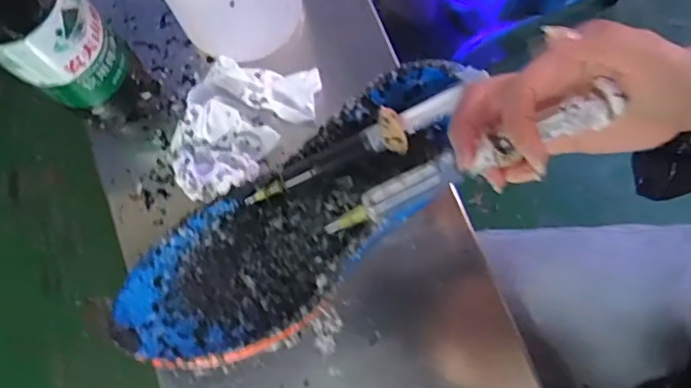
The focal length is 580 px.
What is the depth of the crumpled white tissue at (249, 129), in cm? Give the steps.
Endpoints: (180, 188), (317, 69)
Actual size ~ 13.1 cm
Size in pixels = sqrt((317 - 180)**2 + (188 - 69)**2) = 181 px
Distance from the camera = focal length * actual size / size in pixels = 580 * 13.1 / 181 = 42.0 cm
